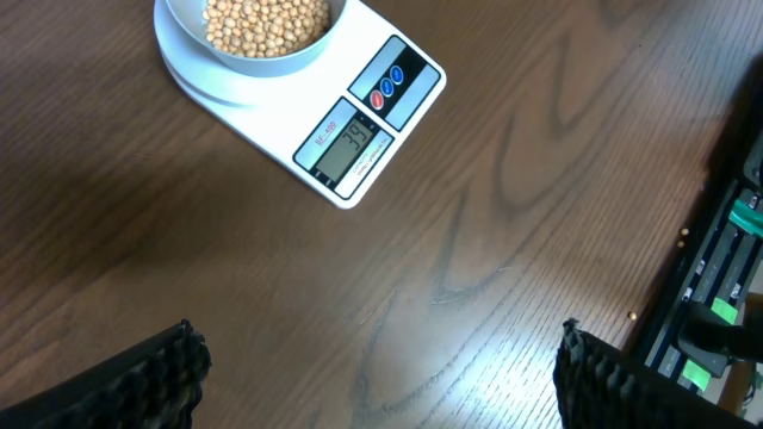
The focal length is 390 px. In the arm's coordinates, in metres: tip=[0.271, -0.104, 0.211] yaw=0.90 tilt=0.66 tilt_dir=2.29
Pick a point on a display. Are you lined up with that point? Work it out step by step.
Display: pixel (353, 138)
Going straight down, the gripper lands at: (345, 308)
Offset right in the image: about 0.003 m
Offset up in the image: about 0.134 m
Image right, in the arm's axes = (cos(yaw), sin(yaw)) = (cos(0.90), sin(0.90)) = (0.622, 0.783)
Image up, in the arm's axes = (-sin(yaw), cos(yaw)) = (-0.783, 0.622)
Move = offset right * image right + offset up * image up = 0.003 * (0.622, 0.783) + 0.134 * (-0.783, 0.622) = (-0.103, 0.086) m
Target = tip + move = (0.271, -0.104) + (-0.103, 0.086) = (0.168, -0.018) m
Length of the move = sqrt((-0.103)^2 + 0.086^2) = 0.134 m
Lined up (within 0.02 m)? 0.134 >= 0.02, so no
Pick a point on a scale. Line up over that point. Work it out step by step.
Scale: pixel (329, 117)
Going straight down, the gripper lands at: (345, 308)
Offset right in the image: about -0.017 m
Offset up in the image: about 0.149 m
Image right, in the arm's axes = (cos(yaw), sin(yaw)) = (cos(0.90), sin(0.90)) = (0.622, 0.783)
Image up, in the arm's axes = (-sin(yaw), cos(yaw)) = (-0.783, 0.622)
Move = offset right * image right + offset up * image up = -0.017 * (0.622, 0.783) + 0.149 * (-0.783, 0.622) = (-0.127, 0.079) m
Target = tip + move = (0.271, -0.104) + (-0.127, 0.079) = (0.144, -0.025) m
Length of the move = sqrt((-0.127)^2 + 0.079^2) = 0.150 m
Lined up already (within 0.02 m)? 0.150 >= 0.02, so no
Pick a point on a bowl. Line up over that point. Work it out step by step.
Bowl: pixel (279, 66)
Going straight down, the gripper lands at: (345, 308)
Offset right in the image: about -0.052 m
Offset up in the image: about 0.163 m
Image right, in the arm's axes = (cos(yaw), sin(yaw)) = (cos(0.90), sin(0.90)) = (0.622, 0.783)
Image up, in the arm's axes = (-sin(yaw), cos(yaw)) = (-0.783, 0.622)
Move = offset right * image right + offset up * image up = -0.052 * (0.622, 0.783) + 0.163 * (-0.783, 0.622) = (-0.160, 0.061) m
Target = tip + move = (0.271, -0.104) + (-0.160, 0.061) = (0.111, -0.043) m
Length of the move = sqrt((-0.160)^2 + 0.061^2) = 0.171 m
Lined up already (within 0.02 m)? 0.171 >= 0.02, so no
